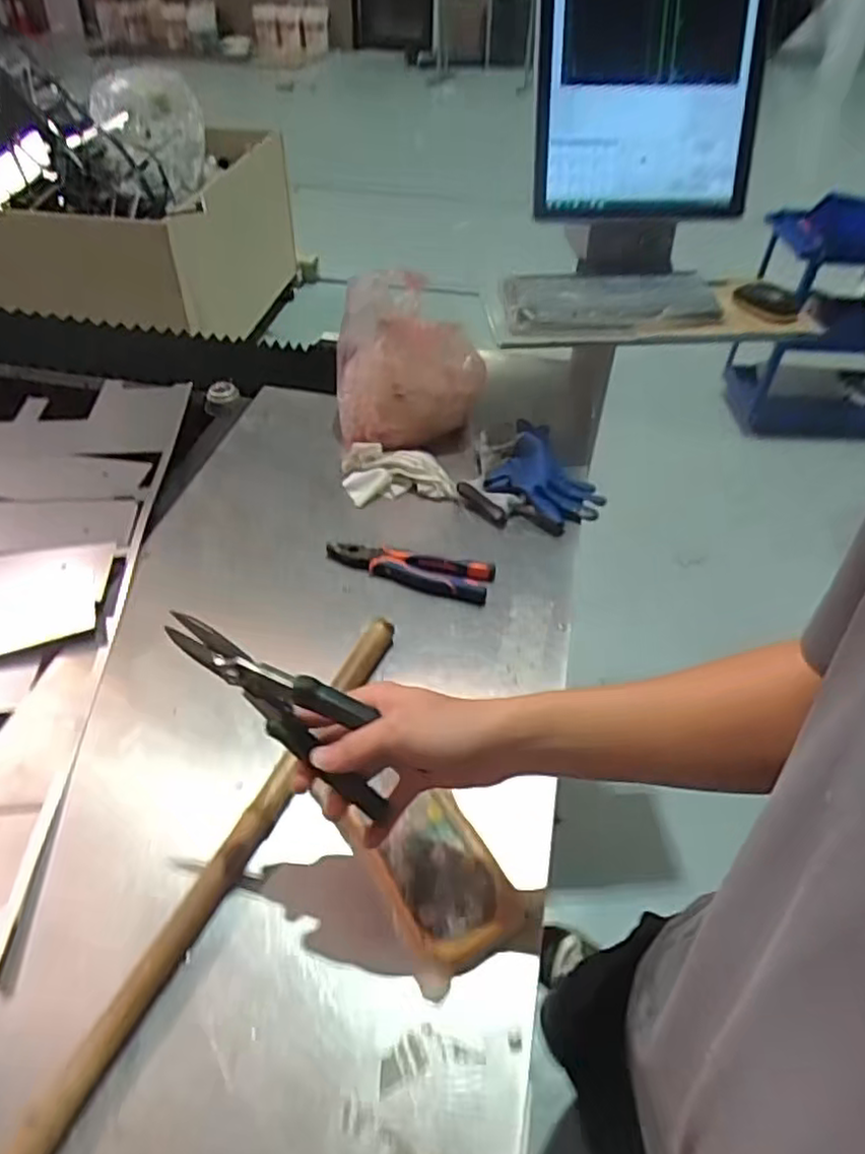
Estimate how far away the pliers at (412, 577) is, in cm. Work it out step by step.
Opposite edges: (326, 549), (492, 582)
Real span parallel to the image plane ≈ 19.4 cm
Span in the image = √((492 - 326)² + (582 - 549)²) = 169 px
Focal length ≈ 700 px
Depth = focal length × real span / span in the image = 700 × 19.4 / 169 = 80.4 cm
